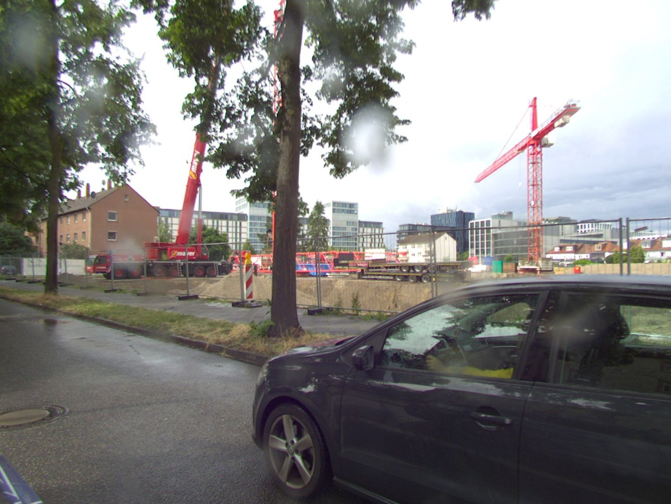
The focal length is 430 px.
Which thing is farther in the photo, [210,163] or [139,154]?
[139,154]

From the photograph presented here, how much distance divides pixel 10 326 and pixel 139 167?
9647mm

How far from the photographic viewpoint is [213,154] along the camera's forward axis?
8803mm

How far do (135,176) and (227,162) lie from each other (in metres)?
12.8

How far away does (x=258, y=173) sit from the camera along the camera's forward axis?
381 inches

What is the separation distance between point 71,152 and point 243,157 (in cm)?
1370

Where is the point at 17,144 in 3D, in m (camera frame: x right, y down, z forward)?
(-20.28, -6.65, 27.61)

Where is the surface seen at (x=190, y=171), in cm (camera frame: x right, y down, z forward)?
(-1740, -939, 5166)

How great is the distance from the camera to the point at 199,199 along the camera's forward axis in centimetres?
5200

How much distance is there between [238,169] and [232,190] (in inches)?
36.6

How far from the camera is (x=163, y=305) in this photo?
14150mm

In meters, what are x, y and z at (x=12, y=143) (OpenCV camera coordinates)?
(-17.21, -5.60, 23.03)

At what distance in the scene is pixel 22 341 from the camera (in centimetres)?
833

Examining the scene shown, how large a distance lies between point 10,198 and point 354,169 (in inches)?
1090

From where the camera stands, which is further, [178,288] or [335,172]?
[178,288]

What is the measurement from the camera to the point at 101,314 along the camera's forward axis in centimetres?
1167

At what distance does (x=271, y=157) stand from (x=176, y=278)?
143 feet

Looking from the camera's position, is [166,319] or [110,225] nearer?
[166,319]

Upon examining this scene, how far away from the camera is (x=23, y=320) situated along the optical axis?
11464 mm

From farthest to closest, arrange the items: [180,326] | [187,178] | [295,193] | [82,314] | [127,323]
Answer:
1. [187,178]
2. [82,314]
3. [127,323]
4. [180,326]
5. [295,193]

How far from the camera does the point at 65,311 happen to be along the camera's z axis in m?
13.1

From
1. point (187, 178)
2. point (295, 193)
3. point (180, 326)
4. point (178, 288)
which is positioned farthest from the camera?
point (187, 178)

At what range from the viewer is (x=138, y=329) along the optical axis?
9643 millimetres
